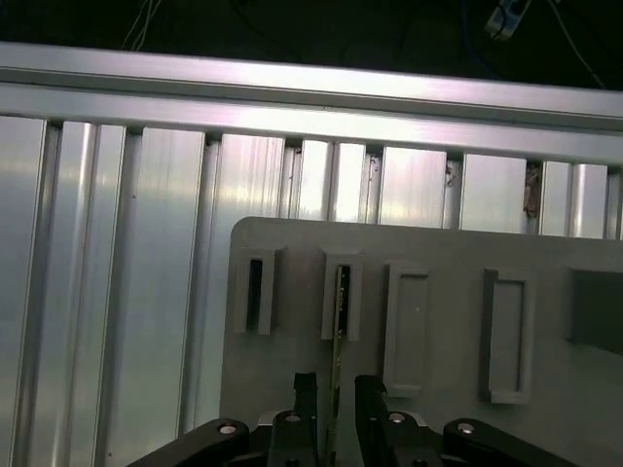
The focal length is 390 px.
The depth at the grey fixture plate at (438, 252) is 0.18 meters.
The distance from the camera to pixel (473, 72) comes out to 1.01 meters.
The depth at pixel (574, 298) is 0.18 meters.
From pixel (414, 148) to the grey fixture plate at (438, 252) it is 0.05 meters.
The photo places pixel (178, 243) at a depth of 0.19 meters.
